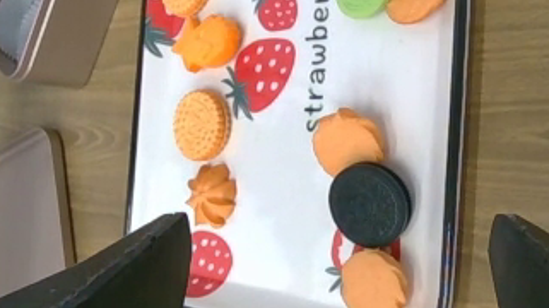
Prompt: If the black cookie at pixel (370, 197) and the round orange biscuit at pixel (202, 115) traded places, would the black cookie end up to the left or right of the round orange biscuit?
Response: left

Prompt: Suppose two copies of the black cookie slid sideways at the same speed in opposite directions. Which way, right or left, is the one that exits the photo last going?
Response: left

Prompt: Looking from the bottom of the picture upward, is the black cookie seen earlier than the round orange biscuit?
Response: yes

